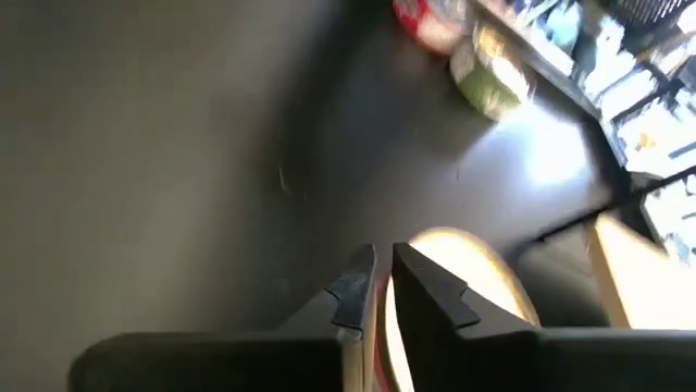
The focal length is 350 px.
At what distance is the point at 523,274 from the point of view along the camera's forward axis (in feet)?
0.821

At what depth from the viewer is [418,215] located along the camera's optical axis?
220mm

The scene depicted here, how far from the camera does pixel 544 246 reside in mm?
285

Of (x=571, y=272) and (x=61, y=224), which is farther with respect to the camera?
(x=571, y=272)

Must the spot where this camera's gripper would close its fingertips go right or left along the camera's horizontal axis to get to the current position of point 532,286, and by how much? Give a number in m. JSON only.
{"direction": "right", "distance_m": 0.116}

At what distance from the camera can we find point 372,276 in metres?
0.080

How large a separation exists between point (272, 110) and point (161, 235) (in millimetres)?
93

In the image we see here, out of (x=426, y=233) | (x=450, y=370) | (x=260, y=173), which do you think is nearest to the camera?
(x=450, y=370)

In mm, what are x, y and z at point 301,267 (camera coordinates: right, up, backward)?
(-24, -32, -161)

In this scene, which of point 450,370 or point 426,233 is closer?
point 450,370

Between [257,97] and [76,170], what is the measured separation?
93 millimetres

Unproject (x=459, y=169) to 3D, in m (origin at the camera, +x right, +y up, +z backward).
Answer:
(0.081, 0.021, -0.271)

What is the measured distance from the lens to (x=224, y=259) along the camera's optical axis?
144 millimetres

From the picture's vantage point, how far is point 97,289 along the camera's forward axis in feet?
0.384

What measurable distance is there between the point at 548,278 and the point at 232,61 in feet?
0.872

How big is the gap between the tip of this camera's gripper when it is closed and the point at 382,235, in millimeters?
87

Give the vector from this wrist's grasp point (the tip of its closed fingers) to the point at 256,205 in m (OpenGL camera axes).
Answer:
(-0.056, 0.015, -0.054)

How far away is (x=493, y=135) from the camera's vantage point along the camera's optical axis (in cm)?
33.1

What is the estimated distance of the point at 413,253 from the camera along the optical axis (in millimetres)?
96

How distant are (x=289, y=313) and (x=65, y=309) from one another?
7.5cm

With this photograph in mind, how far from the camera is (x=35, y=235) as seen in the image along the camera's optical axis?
115 millimetres

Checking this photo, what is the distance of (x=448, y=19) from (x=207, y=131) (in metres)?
0.256

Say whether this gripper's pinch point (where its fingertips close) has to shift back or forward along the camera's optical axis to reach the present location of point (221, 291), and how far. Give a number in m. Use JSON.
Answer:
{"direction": "forward", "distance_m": 0.028}

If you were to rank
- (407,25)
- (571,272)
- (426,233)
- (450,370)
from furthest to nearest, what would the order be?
(407,25) → (571,272) → (426,233) → (450,370)

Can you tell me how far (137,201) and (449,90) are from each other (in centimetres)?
27.7

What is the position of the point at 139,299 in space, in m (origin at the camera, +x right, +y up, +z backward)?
(-0.075, -0.036, -0.122)

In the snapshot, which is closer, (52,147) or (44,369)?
(44,369)
